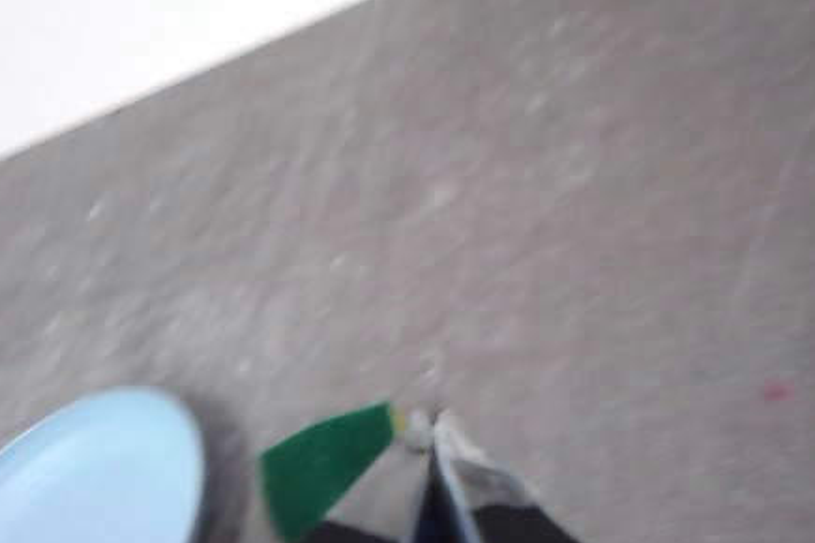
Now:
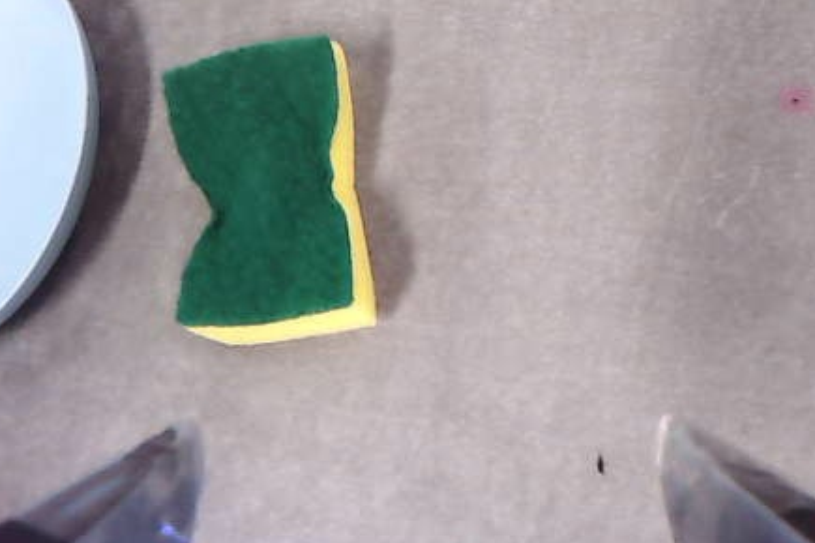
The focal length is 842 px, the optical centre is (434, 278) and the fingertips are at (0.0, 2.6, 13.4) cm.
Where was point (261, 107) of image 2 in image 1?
[334, 461]
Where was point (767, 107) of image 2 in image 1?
[751, 404]
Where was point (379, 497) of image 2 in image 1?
out of view
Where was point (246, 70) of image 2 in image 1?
[322, 437]
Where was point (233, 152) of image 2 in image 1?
[311, 497]
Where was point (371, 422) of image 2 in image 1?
out of view
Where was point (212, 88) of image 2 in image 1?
[296, 456]
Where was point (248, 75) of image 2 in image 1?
[324, 440]
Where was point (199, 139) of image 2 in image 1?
[285, 494]
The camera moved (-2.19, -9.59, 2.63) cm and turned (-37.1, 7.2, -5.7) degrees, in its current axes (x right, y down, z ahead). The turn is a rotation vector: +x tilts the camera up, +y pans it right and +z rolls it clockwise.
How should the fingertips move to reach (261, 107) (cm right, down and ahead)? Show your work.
Match in image 1: (334, 461)
Lens distortion: small
With the camera's turn undone = (334, 461) rotated by (37.1, -7.2, 5.7) degrees = (218, -133)
Parallax in y = -133 − 107 = -240 px
Pixels from centre = -133 − 278 = -411 px
Depth = (focal length × move down − pixels from centre × move ahead) ÷ parallax = (842 × (-9.59) − (-411) × 2.63) ÷ (-240) = (-8074.78 − (-1080.93)) ÷ (-240) = -6993.85 ÷ (-240) = 29.1 cm
Right of the camera = (x − centre x) × depth ÷ focal length = (261 − 434) × 29.1 ÷ 842 = -6.0 cm
Down from the camera = (y − centre y) × depth ÷ focal length = (107 − 278) × 29.1 ÷ 842 = -5.9 cm
Offset = (right, down, depth) − fingertips = (-6.0, -5.9, 29.1) − (0.0, 2.6, 13.4) = (-6.0, -8.5, 15.7) cm
Between the fingers? no
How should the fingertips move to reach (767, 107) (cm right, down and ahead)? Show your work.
Match in image 1: (751, 404)
Lens distortion: small
With the camera's turn undone = (751, 404) rotated by (37.1, -7.2, 5.7) degrees = (674, -143)
Parallax in y = -143 − 107 = -250 px
Pixels from centre = -143 − 278 = -421 px
Depth = (focal length × move down − pixels from centre × move ahead) ÷ parallax = (842 × (-9.59) − (-421) × 2.63) ÷ (-250) = (-8074.78 − (-1107.23)) ÷ (-250) = -6967.55 ÷ (-250) = 27.9 cm
Right of the camera = (x − centre x) × depth ÷ focal length = (767 − 434) × 27.9 ÷ 842 = 11.0 cm
Down from the camera = (y − centre y) × depth ÷ focal length = (107 − 278) × 27.9 ÷ 842 = -5.7 cm
Offset = (right, down, depth) − fingertips = (11.0, -5.7, 27.9) − (0.0, 2.6, 13.4) = (11.0, -8.3, 14.5) cm
Between the fingers? no
